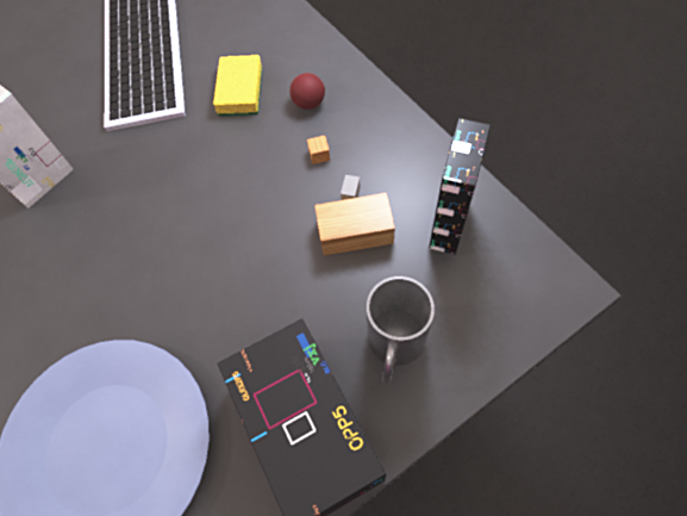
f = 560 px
The block seen at 318,149 has a depth from the camera of eighty-three centimetres.
Along the camera's viewing axis, the box seen at 458,185 is sixty-three centimetres out.
Measured from the camera, the sponge seen at 238,86 is eighty-nine centimetres away.
